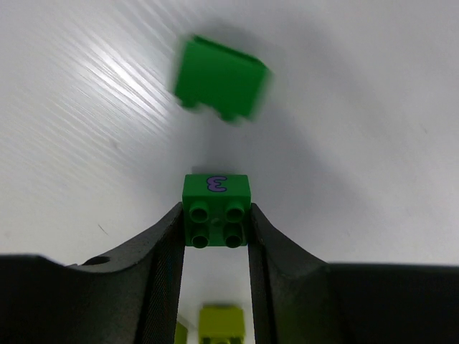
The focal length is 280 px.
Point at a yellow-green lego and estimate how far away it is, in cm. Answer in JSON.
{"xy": [222, 326], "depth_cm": 18.6}
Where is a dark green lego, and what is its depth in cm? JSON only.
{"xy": [216, 200], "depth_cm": 12.8}
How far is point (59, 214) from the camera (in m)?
0.158
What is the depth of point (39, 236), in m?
0.165
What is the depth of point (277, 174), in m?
0.151
